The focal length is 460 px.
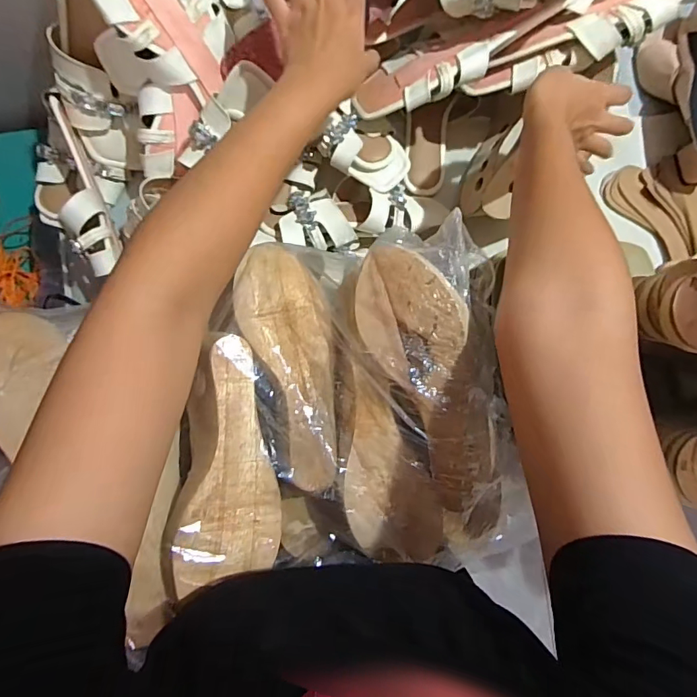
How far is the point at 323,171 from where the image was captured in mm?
591

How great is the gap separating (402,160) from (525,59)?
16.3 centimetres

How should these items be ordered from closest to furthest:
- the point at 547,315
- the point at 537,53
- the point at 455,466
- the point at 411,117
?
the point at 547,315 < the point at 455,466 < the point at 537,53 < the point at 411,117

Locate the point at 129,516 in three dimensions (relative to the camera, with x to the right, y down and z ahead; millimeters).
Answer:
(-113, 87, 237)

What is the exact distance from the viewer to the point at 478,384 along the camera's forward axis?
0.35 metres

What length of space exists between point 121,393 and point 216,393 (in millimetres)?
97

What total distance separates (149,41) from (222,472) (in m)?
0.40

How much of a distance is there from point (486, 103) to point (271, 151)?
43.9 cm

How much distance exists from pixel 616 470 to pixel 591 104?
0.37 metres

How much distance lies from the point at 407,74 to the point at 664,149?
0.39 meters

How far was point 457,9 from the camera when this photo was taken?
45.2cm

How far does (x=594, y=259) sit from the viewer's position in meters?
0.29

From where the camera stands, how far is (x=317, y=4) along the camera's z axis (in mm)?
367

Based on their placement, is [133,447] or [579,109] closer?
[133,447]

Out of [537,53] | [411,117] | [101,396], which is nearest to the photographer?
[101,396]

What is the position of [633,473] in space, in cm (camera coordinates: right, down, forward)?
(13.7, 6.0, 22.0)

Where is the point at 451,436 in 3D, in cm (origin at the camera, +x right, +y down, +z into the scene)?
(7.6, 6.5, 33.8)

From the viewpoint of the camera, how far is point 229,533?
32.6 cm

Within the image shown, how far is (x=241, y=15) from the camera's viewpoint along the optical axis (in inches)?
18.44

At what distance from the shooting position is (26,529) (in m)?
0.20

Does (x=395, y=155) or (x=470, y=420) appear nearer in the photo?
(x=470, y=420)

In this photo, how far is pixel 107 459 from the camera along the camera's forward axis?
0.23 metres

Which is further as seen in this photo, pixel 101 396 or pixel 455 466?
pixel 455 466
